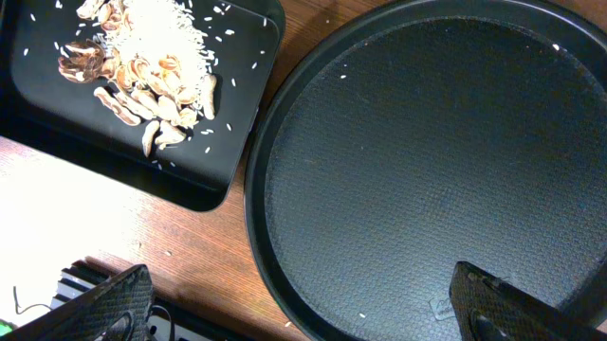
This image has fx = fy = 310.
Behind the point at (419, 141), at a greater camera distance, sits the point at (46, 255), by 46 mm.
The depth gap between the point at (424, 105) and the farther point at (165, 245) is 44 mm.
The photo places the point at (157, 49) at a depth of 278 mm.
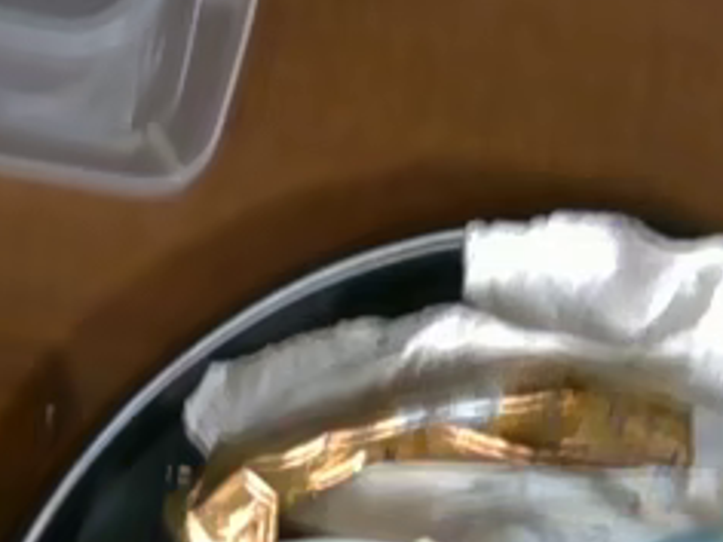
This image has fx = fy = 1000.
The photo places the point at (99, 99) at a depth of 305 mm.
